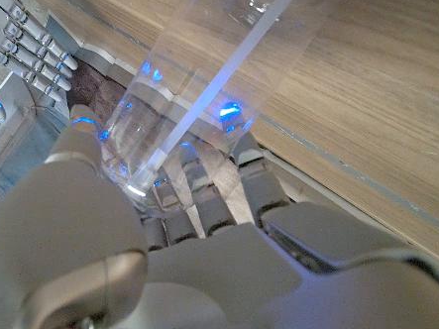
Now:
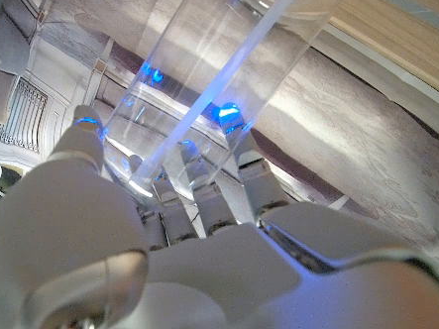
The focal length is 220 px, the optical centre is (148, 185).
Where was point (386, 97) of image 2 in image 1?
out of view
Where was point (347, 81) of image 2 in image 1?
out of view
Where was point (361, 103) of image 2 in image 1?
out of view
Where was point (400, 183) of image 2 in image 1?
out of view
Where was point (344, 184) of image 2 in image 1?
out of view
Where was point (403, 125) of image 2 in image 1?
out of view
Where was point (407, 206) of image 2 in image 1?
out of view
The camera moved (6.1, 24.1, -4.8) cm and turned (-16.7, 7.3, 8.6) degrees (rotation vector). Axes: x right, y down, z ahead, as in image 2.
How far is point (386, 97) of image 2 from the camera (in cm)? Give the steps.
Same point in image 1: out of view, so can't triangulate
Depth ≈ 41.3 cm
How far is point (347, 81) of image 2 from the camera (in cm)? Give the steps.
Same point in image 1: out of view, so can't triangulate
Depth ≈ 41.6 cm
